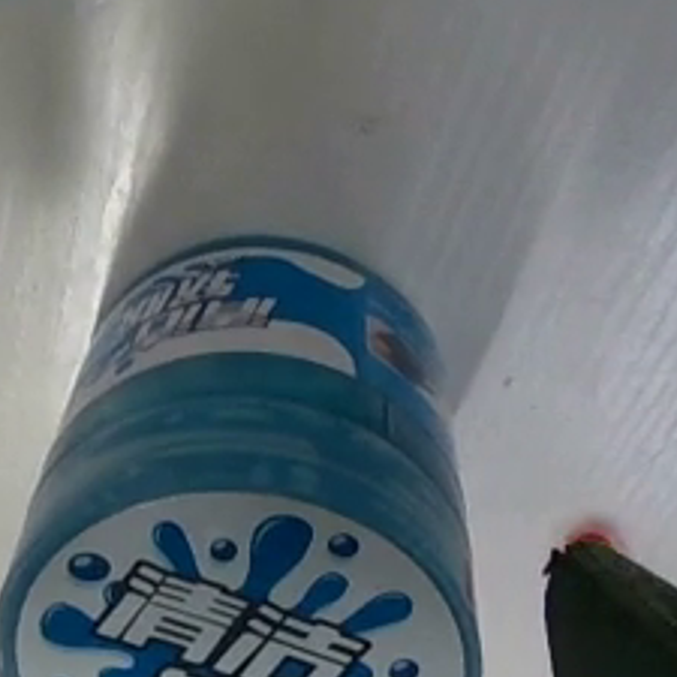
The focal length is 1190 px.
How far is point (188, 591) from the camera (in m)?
0.147
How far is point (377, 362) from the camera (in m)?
0.167
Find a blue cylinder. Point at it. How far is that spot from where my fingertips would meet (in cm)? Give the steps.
Where the fingertips would meet: at (219, 552), depth ≈ 14.9 cm
Blue cylinder: at (239, 651), depth ≈ 15.2 cm
Ahead = object depth − fingertip depth = 15.2 − 14.9 = 0.3 cm
Right of the fingertips ≈ 0.2 cm
Down from the fingertips ≈ 1.3 cm
Straight-line distance = √(ahead² + right² + down²) = √(0.3² + 0.2² + 1.3²) = 1.3 cm
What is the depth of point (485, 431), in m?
0.213
